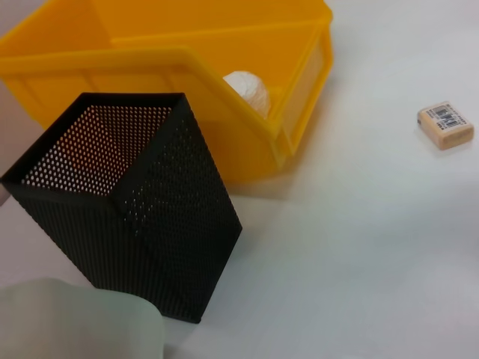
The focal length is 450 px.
open gripper how much for the eraser? No need to be exact. -> 34 mm
How far is the pen holder @ [127, 224] away from the bin @ [187, 67]? No need to be exact. -> 98 mm
distance camera the eraser
No need to be exact. -> 296 mm
Where along the depth axis is the bin, counting from the camera? No need to be exact. -> 251 mm
